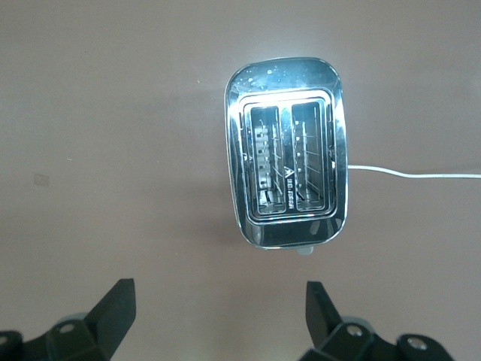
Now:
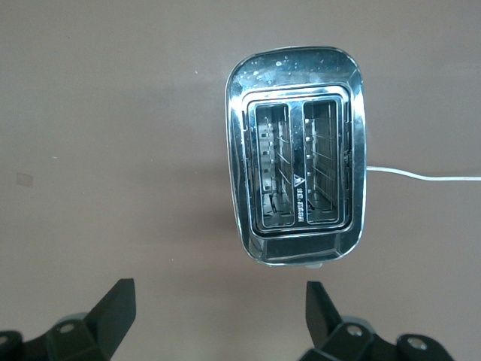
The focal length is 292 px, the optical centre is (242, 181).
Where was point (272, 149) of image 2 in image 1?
[266, 148]
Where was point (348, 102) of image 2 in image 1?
[330, 104]
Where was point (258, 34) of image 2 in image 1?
[253, 47]
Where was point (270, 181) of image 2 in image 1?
[265, 177]
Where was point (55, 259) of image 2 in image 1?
[67, 254]
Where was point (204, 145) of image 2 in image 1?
[205, 147]
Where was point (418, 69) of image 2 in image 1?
[397, 77]
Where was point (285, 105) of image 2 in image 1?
[276, 107]
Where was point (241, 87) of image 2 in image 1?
[238, 92]
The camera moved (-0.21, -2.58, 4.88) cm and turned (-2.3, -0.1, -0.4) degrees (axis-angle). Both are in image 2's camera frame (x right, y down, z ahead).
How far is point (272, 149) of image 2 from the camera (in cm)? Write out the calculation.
In image 1: (266, 148)
Lens distortion: small
Without the rotation = (266, 148) rotated by (2.3, 0.1, 0.4) degrees = (267, 136)
Shift in y = 136 − 149 = -13 px
Pixels from centre = 136 − 181 = -45 px
Depth = (focal length × move down − pixels from centre × move ahead) ÷ shift = (292 × (-2.58) − (-45) × 4.88) ÷ (-13) = (-753.36 − (-219.6)) ÷ (-13) = -533.76 ÷ (-13) = 41.1 cm
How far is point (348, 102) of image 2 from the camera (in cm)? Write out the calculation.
In image 1: (330, 104)
Lens distortion: small
Without the rotation = (330, 104) rotated by (2.3, 0.1, 0.4) degrees = (332, 92)
Shift in x = 332 − 348 = -16 px
Pixels from centre = 332 − 242 = 90 px
Depth = (focal length × move right − pixels from centre × move ahead) ÷ shift = (292 × (-0.21) − 90 × 4.88) ÷ (-16) = (-61.32 − 439.2) ÷ (-16) = -500.52 ÷ (-16) = 31.3 cm
